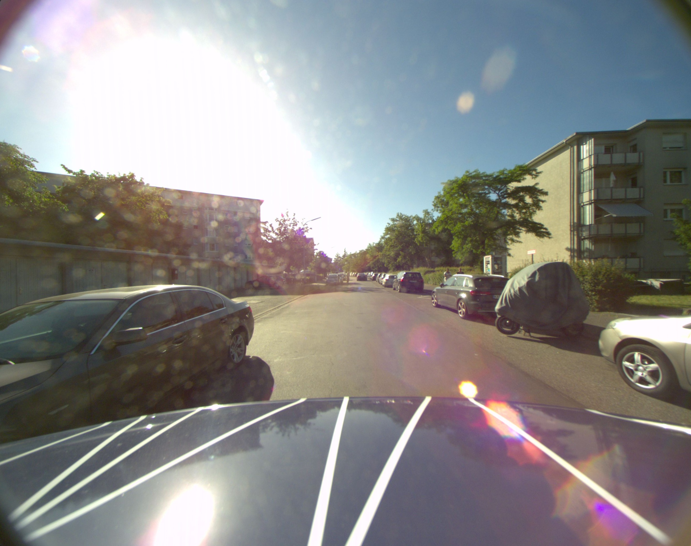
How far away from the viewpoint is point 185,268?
1706cm

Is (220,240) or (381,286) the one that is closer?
(381,286)

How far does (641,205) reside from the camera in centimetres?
1844

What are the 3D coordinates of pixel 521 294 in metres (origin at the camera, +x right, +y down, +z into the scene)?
(3.88, 0.42, 5.40)

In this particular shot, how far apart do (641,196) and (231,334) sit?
28991 millimetres

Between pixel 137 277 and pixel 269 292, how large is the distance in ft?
30.9

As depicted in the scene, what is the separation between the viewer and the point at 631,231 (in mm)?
18402

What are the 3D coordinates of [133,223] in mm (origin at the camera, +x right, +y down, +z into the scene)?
(-19360, -4695, 22019)

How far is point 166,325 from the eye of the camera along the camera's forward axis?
2888 mm

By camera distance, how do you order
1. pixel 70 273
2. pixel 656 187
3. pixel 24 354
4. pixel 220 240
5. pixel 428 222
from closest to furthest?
pixel 24 354, pixel 70 273, pixel 656 187, pixel 220 240, pixel 428 222

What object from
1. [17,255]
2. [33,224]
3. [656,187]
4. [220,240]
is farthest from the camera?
[220,240]

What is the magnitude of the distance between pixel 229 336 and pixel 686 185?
1254 inches

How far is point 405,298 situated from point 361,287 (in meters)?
11.2

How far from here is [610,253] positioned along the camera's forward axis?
19903 mm

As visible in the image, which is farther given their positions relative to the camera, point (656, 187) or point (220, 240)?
point (220, 240)

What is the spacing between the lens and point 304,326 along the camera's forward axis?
25.4ft

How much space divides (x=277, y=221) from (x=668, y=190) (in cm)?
3903

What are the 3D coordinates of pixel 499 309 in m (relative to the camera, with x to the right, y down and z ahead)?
(3.59, 0.80, 5.72)

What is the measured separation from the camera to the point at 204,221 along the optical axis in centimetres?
4442

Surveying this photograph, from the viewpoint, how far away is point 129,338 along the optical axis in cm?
372

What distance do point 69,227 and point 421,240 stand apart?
48719mm

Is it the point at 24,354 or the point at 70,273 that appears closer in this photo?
the point at 24,354

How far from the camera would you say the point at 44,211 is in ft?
50.2
